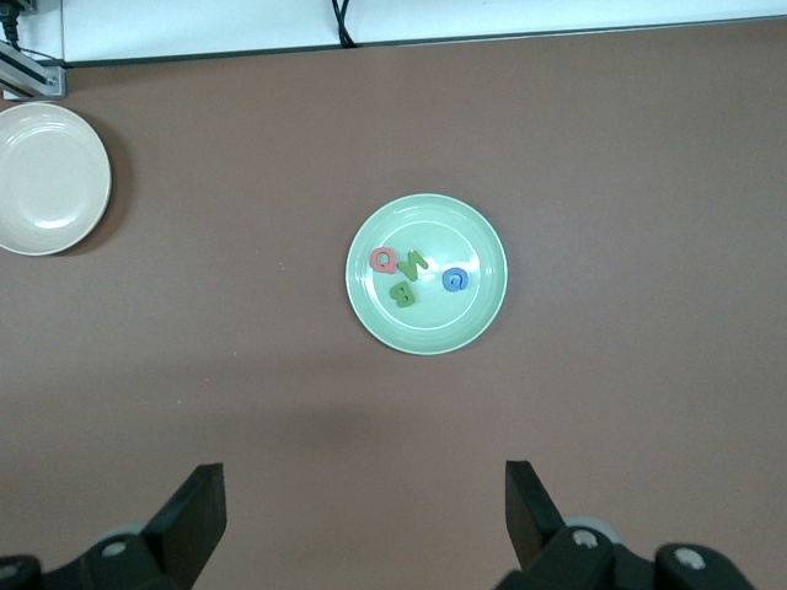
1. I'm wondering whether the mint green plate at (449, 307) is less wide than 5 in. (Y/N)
N.
